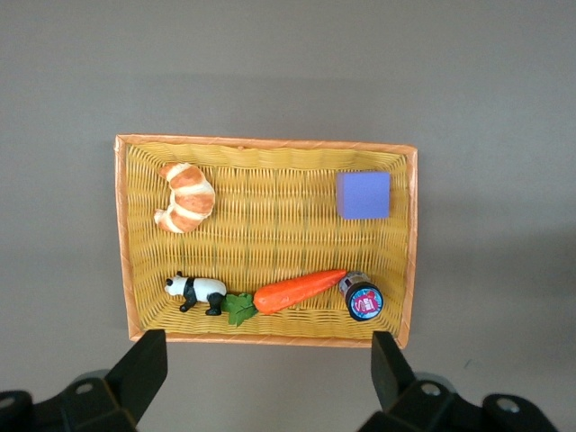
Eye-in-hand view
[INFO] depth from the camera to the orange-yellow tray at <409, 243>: 18.5 inches.
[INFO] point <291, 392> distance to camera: 22.6 inches.
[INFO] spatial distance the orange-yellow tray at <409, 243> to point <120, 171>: 15.6 inches.
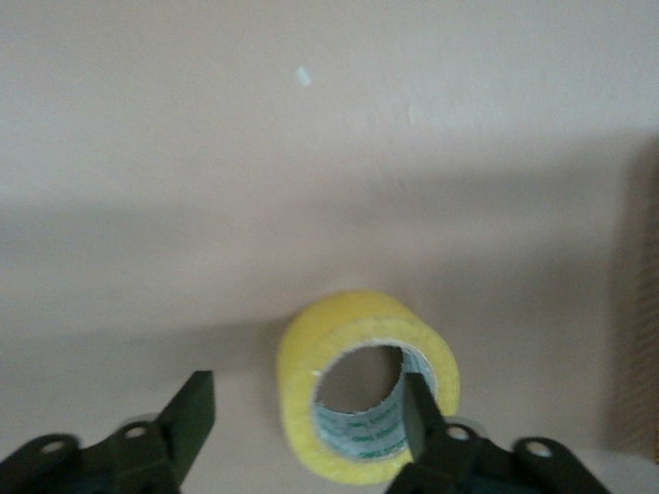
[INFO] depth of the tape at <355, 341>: 8.4 inches.
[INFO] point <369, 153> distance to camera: 9.6 inches.
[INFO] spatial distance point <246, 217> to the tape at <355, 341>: 3.8 inches.
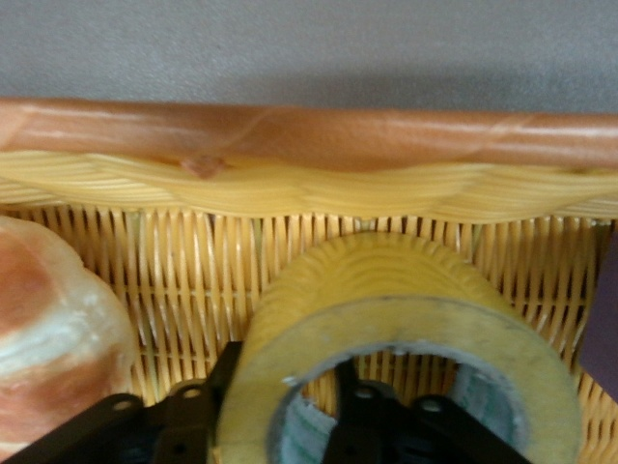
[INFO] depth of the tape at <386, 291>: 4.0 inches.
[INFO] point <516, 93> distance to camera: 5.2 inches.
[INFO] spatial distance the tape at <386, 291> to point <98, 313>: 3.7 inches.
